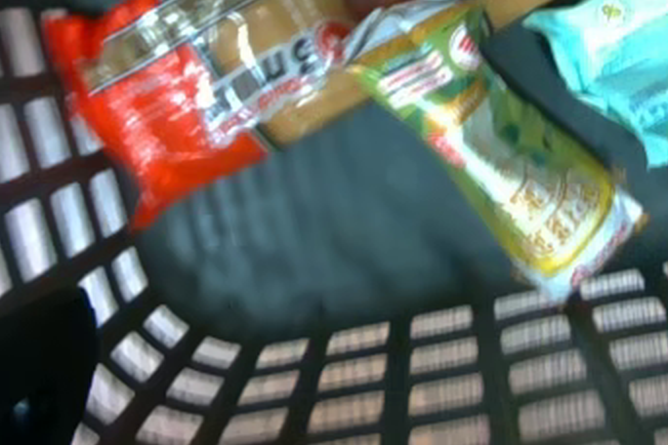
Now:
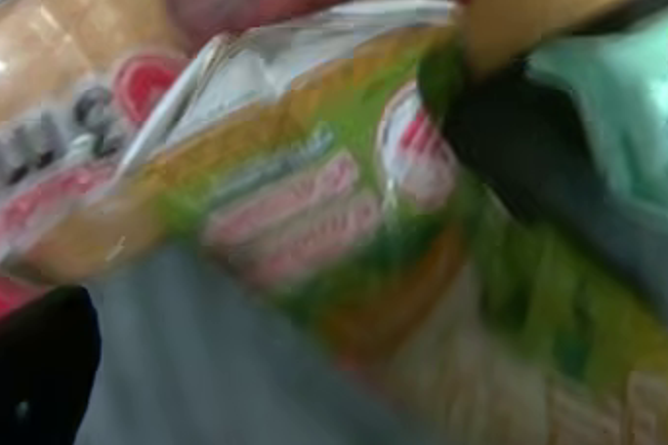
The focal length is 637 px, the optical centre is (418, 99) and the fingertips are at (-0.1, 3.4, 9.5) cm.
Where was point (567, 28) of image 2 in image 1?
[543, 4]
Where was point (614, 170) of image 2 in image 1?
[570, 78]
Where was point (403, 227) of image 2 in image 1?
[458, 80]
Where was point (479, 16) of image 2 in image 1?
out of view
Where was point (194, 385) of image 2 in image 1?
[338, 202]
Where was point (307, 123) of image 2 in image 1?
[420, 41]
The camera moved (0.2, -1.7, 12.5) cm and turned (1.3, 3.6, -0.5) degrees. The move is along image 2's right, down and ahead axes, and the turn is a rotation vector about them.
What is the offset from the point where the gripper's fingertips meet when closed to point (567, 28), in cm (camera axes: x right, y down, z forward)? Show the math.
In image 1: (543, 4)
Lens distortion: small
Corrected for the turn = (543, 4) rotated by (-1.3, -3.6, 0.5) degrees = (502, 21)
Disparity in x = 502 − 567 = -65 px
Pixels from centre = 502 − 418 = 84 px
Depth = (focal length × move right − pixels from centre × move ahead) ÷ disparity = (637 × 0.2 − 84 × 12.5) ÷ (-65) = (127.4 − 1050) ÷ (-65) = -922.6 ÷ (-65) = 14.2 cm
Right of the camera = (x − centre x) × depth ÷ focal length = (567 − 418) × 14.2 ÷ 637 = 3.3 cm
Down from the camera = (y − centre y) × depth ÷ focal length = (28 − 99) × 14.2 ÷ 637 = -1.6 cm
From the fingertips = (right, down, depth) − fingertips = (3.3, -1.6, 14.2) − (-0.1, 3.4, 9.5) = (3.4, -5.0, 4.7) cm
Between the fingers? no
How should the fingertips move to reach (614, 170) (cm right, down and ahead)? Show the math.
In image 1: (570, 78)
Lens distortion: small
Corrected for the turn = (570, 78) rotated by (-1.3, -3.6, 0.5) degrees = (528, 94)
Disparity in x = 528 − 614 = -86 px
Pixels from centre = 528 − 418 = 110 px
Depth = (focal length × move right − pixels from centre × move ahead) ÷ disparity = (637 × 0.2 − 110 × 12.5) ÷ (-86) = (127.4 − 1375) ÷ (-86) = -1247.6 ÷ (-86) = 14.5 cm
Right of the camera = (x − centre x) × depth ÷ focal length = (614 − 418) × 14.5 ÷ 637 = 4.5 cm
Down from the camera = (y − centre y) × depth ÷ focal length = (170 − 99) × 14.5 ÷ 637 = 1.6 cm
From the fingertips = (right, down, depth) − fingertips = (4.5, 1.6, 14.5) − (-0.1, 3.4, 9.5) = (4.6, -1.8, 5.0) cm
Between the fingers? no
